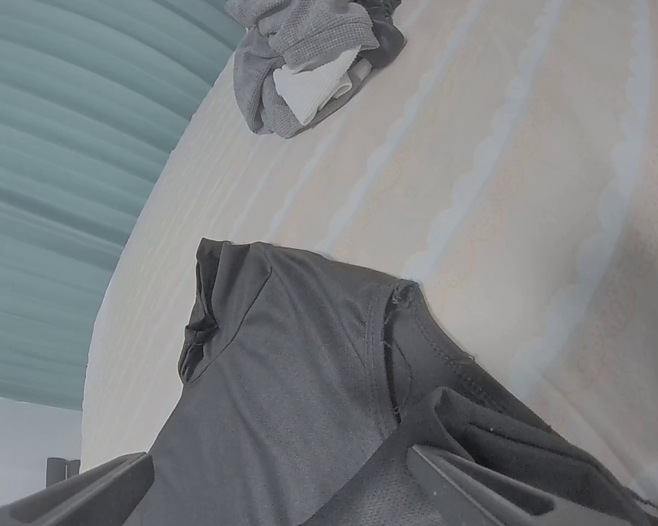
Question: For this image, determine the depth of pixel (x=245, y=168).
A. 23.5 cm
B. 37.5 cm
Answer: B

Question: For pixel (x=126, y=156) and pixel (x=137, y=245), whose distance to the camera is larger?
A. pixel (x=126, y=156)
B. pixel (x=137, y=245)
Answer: A

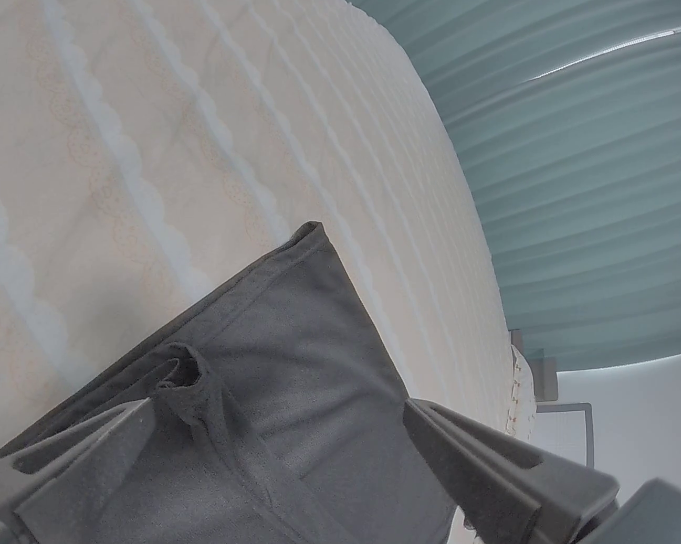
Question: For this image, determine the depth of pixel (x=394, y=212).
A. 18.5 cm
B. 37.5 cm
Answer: B

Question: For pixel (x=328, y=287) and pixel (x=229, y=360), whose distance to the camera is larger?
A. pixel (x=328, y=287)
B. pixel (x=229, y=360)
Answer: A

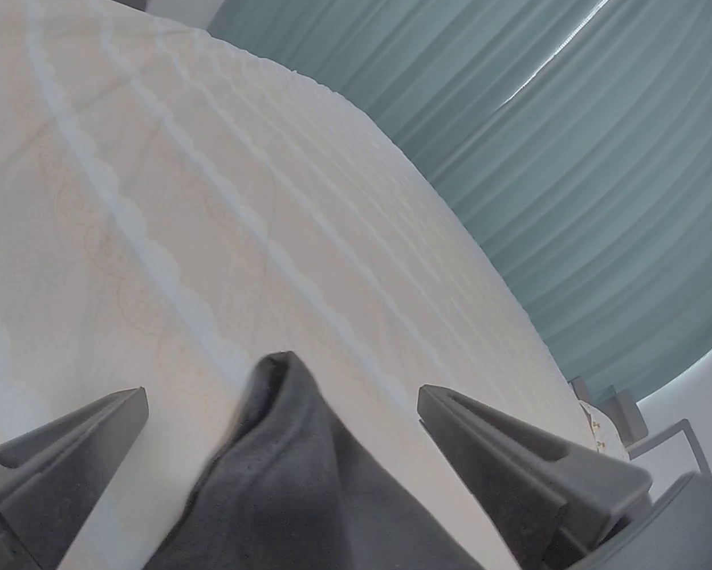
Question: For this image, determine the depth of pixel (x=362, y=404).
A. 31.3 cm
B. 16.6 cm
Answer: B

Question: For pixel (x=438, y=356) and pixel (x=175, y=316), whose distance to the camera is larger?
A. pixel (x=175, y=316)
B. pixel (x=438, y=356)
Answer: B

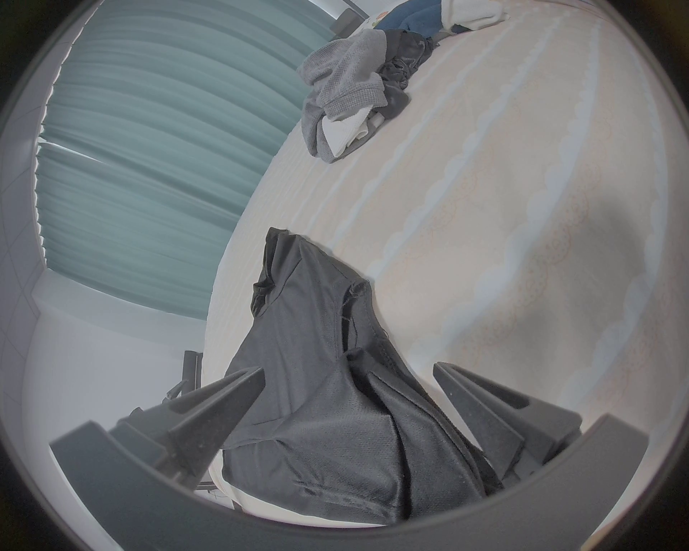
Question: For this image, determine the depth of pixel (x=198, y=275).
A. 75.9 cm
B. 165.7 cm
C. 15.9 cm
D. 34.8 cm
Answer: B

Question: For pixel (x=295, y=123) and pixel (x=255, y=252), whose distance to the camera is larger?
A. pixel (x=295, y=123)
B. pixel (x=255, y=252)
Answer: A

